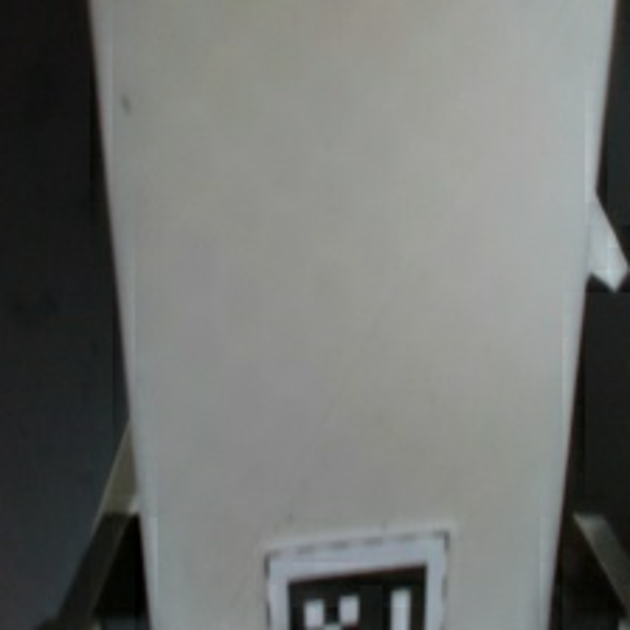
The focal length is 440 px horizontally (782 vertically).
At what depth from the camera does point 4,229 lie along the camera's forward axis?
204mm

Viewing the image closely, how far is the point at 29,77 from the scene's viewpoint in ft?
0.633

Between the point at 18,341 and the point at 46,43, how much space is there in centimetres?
8.2

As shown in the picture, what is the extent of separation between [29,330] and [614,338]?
0.317 meters

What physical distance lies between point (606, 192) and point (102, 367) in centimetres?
27.2

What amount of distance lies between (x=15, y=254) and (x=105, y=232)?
0.041m

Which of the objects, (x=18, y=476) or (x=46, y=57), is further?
(x=18, y=476)

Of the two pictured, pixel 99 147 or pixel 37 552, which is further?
pixel 37 552

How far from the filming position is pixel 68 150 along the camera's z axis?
0.201 meters

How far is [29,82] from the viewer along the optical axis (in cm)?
19.3

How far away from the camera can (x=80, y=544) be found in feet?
0.786

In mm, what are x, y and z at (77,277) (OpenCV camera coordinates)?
(-116, -9, 213)

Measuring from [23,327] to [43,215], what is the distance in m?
0.034

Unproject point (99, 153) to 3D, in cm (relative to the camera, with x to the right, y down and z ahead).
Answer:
(-10.0, -4.0, 20.3)

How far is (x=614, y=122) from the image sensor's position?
237 mm

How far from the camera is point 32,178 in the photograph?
202 mm

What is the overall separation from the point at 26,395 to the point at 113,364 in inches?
1.70

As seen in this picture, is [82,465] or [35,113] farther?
[82,465]

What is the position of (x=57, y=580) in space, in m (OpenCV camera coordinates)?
(-0.142, 0.083, 0.242)

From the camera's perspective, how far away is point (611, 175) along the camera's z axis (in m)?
0.242

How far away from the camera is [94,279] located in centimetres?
21.5
